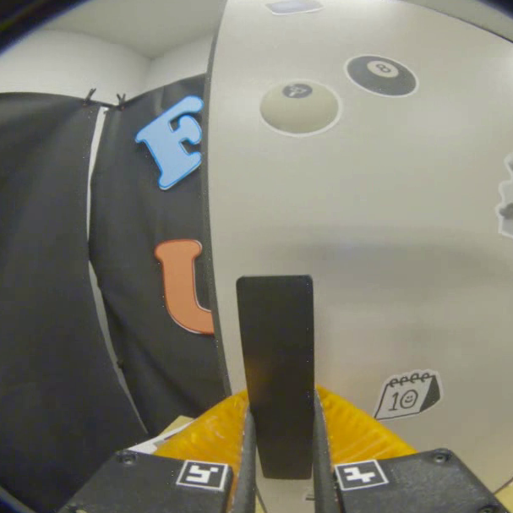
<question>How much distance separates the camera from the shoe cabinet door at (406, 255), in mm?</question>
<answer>That's 134 mm.</answer>
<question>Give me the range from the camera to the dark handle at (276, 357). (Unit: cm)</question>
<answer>I'd estimate 11.3 cm.</answer>
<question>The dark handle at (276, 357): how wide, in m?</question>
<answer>I'd put it at 0.030 m.</answer>
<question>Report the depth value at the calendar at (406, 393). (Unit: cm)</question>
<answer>About 15.0 cm.</answer>
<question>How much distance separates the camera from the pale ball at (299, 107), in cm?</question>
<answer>It's about 12.5 cm away.</answer>
